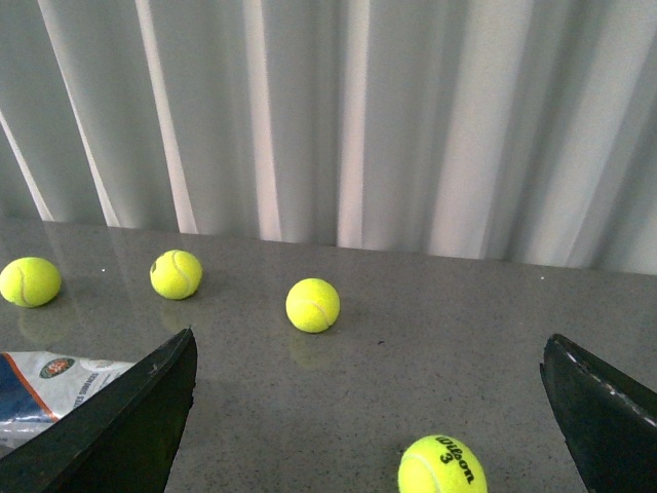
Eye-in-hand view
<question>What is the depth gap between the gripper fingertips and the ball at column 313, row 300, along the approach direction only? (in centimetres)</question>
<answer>32.3 cm</answer>
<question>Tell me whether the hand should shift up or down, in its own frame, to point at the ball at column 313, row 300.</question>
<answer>down</answer>
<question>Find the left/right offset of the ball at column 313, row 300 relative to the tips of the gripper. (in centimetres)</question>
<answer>2.8 cm to the left</answer>
